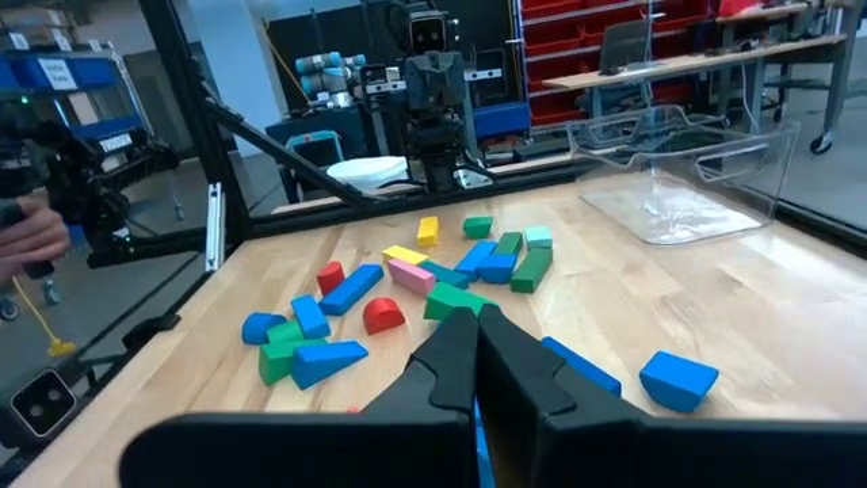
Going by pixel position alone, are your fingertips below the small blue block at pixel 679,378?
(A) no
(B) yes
(A) no
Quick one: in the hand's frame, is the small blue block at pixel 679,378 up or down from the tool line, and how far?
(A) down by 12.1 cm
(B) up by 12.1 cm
(A) down by 12.1 cm
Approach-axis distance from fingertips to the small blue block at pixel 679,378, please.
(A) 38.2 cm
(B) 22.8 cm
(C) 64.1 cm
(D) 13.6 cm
(D) 13.6 cm
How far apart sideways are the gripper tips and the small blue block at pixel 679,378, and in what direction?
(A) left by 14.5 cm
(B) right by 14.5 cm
(B) right by 14.5 cm
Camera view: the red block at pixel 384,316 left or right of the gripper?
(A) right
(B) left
(B) left
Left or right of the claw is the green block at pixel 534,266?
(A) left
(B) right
(B) right
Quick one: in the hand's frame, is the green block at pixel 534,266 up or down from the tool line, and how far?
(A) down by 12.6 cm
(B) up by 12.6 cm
(A) down by 12.6 cm
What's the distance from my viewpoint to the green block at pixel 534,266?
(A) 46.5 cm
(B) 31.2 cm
(A) 46.5 cm
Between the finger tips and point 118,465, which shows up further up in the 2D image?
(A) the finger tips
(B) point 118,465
(A) the finger tips
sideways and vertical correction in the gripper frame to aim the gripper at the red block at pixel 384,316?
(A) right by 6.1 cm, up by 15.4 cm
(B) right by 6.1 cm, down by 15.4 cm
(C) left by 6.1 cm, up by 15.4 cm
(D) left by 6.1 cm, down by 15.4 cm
(D) left by 6.1 cm, down by 15.4 cm
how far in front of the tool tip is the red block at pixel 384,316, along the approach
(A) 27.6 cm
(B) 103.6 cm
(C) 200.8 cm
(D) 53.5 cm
(A) 27.6 cm
